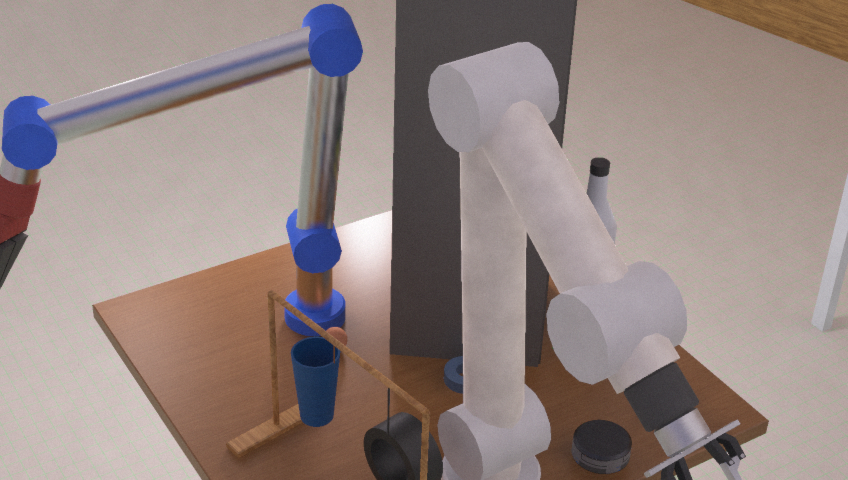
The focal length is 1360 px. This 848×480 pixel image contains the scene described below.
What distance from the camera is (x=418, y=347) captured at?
84.88 inches

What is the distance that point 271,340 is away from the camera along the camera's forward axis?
1.918m

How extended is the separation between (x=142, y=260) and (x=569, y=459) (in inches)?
80.41

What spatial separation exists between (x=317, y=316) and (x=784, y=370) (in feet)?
5.497

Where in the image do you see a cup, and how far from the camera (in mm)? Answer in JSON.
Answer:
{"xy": [315, 379], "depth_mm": 1816}

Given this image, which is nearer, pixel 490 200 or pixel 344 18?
pixel 490 200

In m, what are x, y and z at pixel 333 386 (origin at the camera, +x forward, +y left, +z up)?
(1.844, 0.122, -0.198)

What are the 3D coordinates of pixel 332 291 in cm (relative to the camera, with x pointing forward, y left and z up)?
(220.9, 14.8, -8.3)

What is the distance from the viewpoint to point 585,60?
480.8 cm

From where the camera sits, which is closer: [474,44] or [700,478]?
[474,44]

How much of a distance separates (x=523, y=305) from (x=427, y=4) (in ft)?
1.382

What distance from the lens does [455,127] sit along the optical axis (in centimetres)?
160.9

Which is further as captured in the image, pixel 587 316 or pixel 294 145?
pixel 294 145

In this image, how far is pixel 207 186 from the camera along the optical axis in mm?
4070

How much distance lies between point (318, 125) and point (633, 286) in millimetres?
667

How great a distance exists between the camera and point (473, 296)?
1.732 meters

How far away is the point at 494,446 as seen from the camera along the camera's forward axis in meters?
1.818

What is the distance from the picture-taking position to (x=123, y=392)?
3.309 metres
